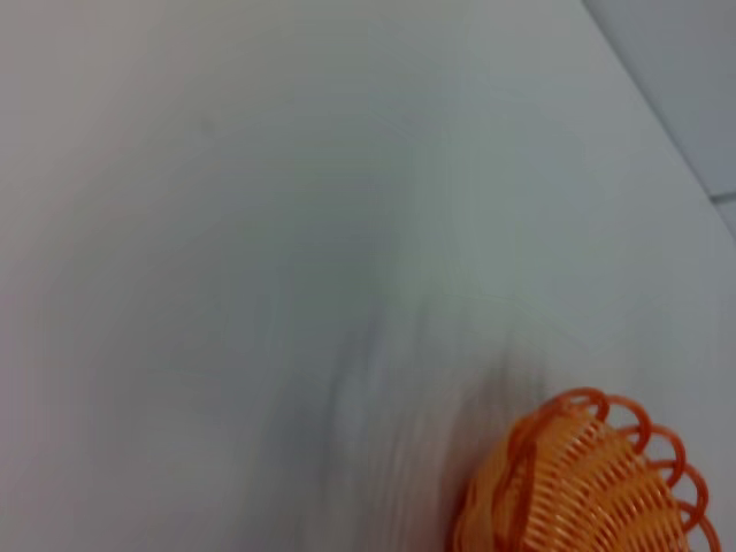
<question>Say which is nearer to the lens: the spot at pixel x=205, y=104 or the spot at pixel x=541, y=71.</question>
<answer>The spot at pixel x=205, y=104</answer>
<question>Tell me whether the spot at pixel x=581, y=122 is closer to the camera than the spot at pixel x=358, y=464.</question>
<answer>No</answer>
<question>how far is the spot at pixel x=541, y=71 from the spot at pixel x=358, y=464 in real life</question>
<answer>Around 21.8 cm</answer>
